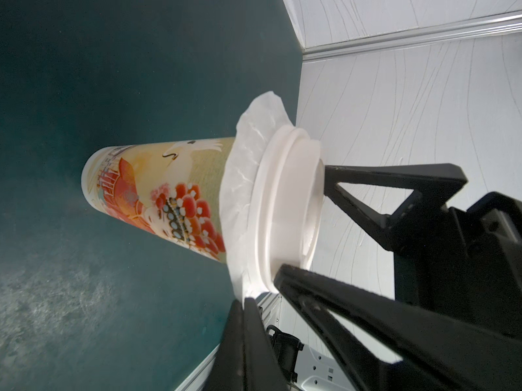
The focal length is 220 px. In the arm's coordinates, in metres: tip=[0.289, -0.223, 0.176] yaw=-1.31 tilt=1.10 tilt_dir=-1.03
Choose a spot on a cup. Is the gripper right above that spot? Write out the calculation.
Cup: at (162, 189)
Going straight down, the gripper lands at: (55, 238)
Gap right in the image: about 0.012 m
Gap up in the image: about 0.044 m
Image right, in the arm's axes = (cos(yaw), sin(yaw)) = (cos(-1.31), sin(-1.31)) = (0.258, -0.966)
Image up, in the arm's axes = (-sin(yaw), cos(yaw)) = (0.966, 0.258)
Move = gap right * image right + gap up * image up = 0.012 * (0.258, -0.966) + 0.044 * (0.966, 0.258) = (0.046, 0.000) m
New position = tip + move = (0.289, -0.223) + (0.046, 0.000) = (0.335, -0.223) m
Distance to move = sqrt(0.046^2 + 0.000^2) = 0.046 m
Lined up (within 0.02 m)? 0.046 >= 0.02, so no
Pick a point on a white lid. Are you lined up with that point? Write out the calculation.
White lid: at (284, 202)
Going straight down, the gripper lands at: (55, 238)
Gap right in the image: about 0.014 m
Gap up in the image: about 0.046 m
Image right, in the arm's axes = (cos(yaw), sin(yaw)) = (cos(-1.31), sin(-1.31)) = (0.258, -0.966)
Image up, in the arm's axes = (-sin(yaw), cos(yaw)) = (0.966, 0.258)
Move = gap right * image right + gap up * image up = 0.014 * (0.258, -0.966) + 0.046 * (0.966, 0.258) = (0.048, -0.002) m
New position = tip + move = (0.289, -0.223) + (0.048, -0.002) = (0.337, -0.225) m
Distance to move = sqrt(0.048^2 + (-0.002)^2) = 0.048 m
Lined up (within 0.02 m)? 0.048 >= 0.02, so no
